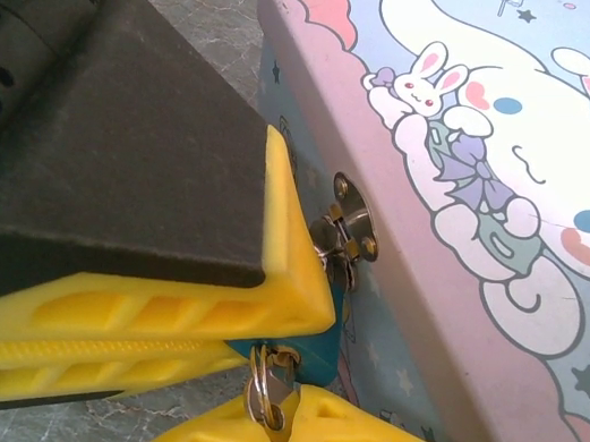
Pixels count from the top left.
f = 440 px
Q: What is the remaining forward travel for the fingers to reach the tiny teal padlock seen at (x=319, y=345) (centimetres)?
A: About 0.6 centimetres.
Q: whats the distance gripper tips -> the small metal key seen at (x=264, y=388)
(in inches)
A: About 0.6 inches.
